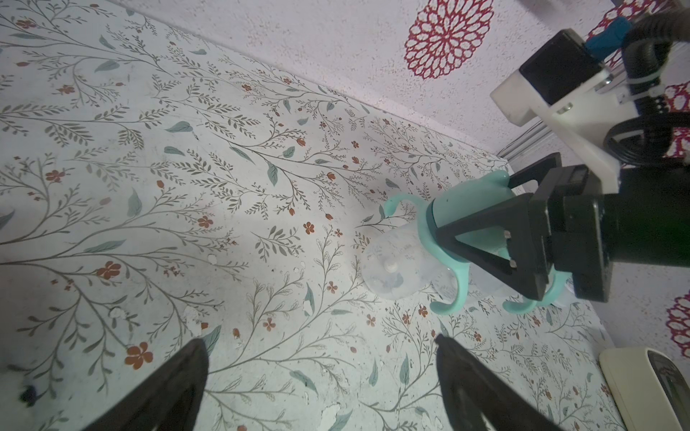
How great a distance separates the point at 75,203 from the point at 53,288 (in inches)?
2.94

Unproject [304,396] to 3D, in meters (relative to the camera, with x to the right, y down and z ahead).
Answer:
(-0.023, 0.165, 0.231)

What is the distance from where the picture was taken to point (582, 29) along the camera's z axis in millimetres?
506

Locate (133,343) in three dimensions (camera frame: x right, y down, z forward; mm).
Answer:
(-159, 101, 198)

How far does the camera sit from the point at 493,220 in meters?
0.172

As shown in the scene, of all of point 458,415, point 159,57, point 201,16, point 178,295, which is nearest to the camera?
point 458,415

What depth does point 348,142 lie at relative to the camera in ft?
1.454

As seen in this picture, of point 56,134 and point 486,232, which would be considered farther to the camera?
point 56,134

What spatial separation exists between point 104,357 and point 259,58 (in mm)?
466

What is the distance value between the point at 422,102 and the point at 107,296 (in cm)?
67.6

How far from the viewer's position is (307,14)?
0.439 meters

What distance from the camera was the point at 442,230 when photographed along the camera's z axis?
0.691 feet

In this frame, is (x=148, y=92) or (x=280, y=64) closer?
(x=148, y=92)

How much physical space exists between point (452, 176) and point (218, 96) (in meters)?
0.492

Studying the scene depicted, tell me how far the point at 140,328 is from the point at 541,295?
1.003 feet

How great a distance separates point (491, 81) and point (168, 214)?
0.719m

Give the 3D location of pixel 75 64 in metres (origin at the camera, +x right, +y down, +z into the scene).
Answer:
(-0.304, -0.168, 0.290)

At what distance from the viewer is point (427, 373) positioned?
296 millimetres

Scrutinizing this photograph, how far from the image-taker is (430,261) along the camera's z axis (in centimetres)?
24.9

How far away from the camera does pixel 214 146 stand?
318 mm

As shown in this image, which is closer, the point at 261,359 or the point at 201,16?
the point at 261,359

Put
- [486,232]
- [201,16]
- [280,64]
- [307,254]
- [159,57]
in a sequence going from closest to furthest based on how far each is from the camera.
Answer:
[486,232] → [307,254] → [159,57] → [201,16] → [280,64]

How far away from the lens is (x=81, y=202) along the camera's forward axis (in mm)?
227
